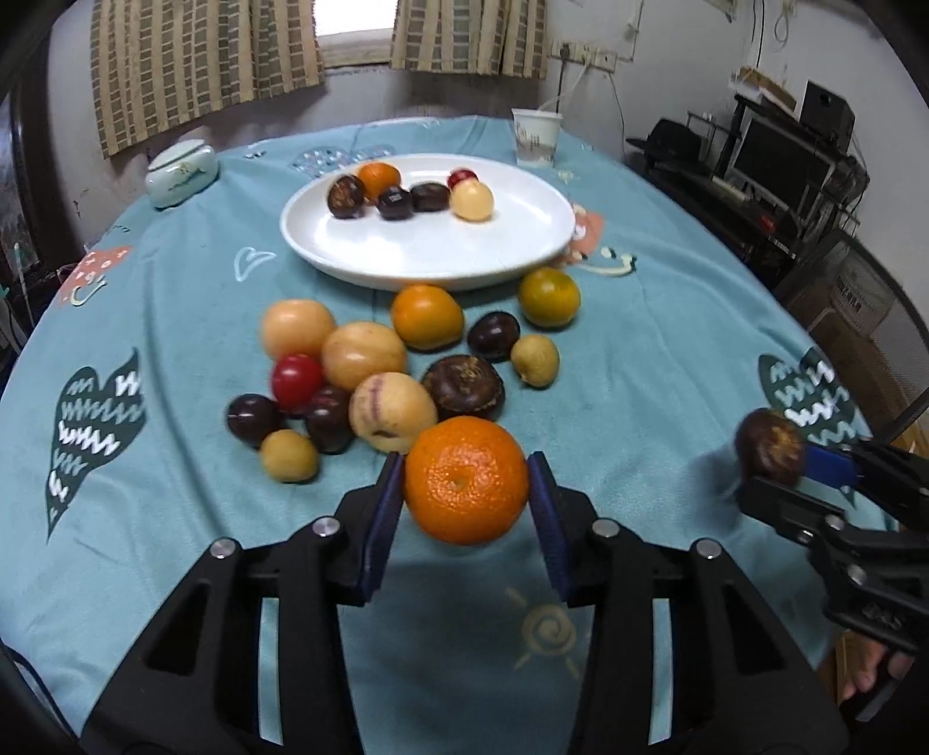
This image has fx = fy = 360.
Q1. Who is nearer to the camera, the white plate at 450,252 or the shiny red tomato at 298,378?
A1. shiny red tomato

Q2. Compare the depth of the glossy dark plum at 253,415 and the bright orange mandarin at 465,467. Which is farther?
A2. glossy dark plum

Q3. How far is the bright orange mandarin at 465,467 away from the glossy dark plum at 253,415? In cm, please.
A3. 11.3

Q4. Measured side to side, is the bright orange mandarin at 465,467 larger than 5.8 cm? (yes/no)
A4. No

